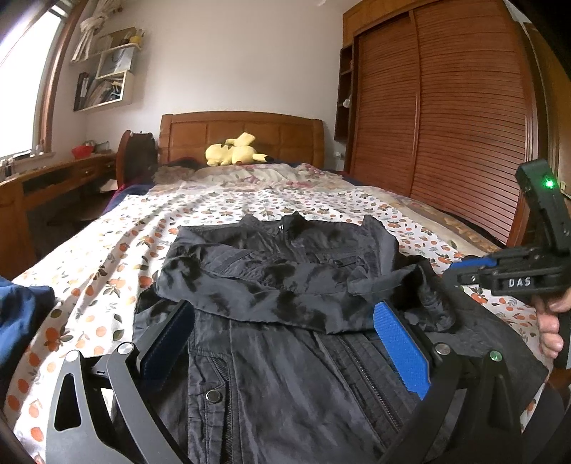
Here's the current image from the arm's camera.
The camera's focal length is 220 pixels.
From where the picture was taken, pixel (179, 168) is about 1.4 m away.
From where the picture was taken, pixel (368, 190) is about 1.0 m away.
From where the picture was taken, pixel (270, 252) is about 0.5 m away.
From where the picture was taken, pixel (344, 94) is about 1.8 m away.
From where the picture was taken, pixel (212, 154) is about 1.5 m away.
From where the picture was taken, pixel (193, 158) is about 1.6 m away.
